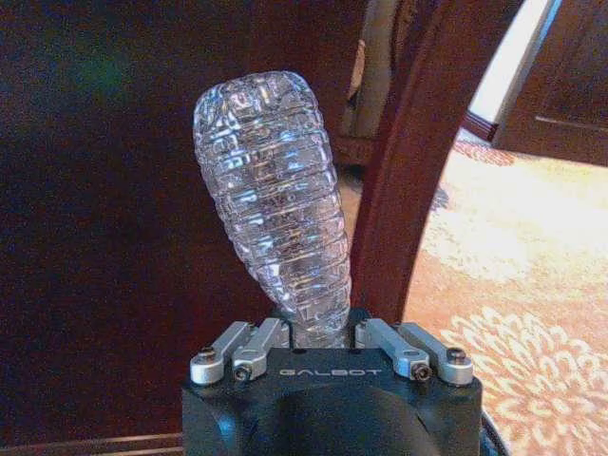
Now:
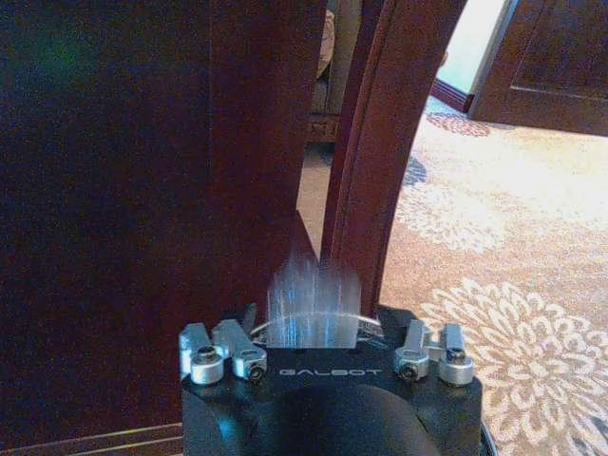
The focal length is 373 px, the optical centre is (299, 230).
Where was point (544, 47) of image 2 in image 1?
[572, 81]
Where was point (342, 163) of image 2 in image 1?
[373, 188]
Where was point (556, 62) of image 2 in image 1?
[583, 95]
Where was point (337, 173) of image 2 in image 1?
[367, 197]
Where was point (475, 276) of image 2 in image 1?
[496, 306]
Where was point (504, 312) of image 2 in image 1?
[526, 344]
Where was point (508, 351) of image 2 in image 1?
[530, 385]
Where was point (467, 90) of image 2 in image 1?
[492, 120]
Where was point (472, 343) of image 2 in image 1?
[492, 373]
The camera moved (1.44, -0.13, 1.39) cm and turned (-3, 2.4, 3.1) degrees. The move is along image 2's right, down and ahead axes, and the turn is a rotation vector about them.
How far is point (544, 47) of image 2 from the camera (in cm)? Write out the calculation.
Same point in image 1: (572, 81)
Lens distortion: small
With the camera's turn undone = (572, 81) rotated by (3, -2.4, -3.1) degrees = (546, 48)
Shift in x = 546 - 544 = 2 px, too small to triangulate
Depth ≈ 163.4 cm
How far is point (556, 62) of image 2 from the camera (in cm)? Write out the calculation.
Same point in image 1: (583, 95)
Lens distortion: small
With the camera's turn undone = (583, 95) rotated by (3, -2.4, -3.1) degrees = (557, 62)
Shift in x = 557 - 556 = 1 px, too small to triangulate
Depth ≈ 166.9 cm
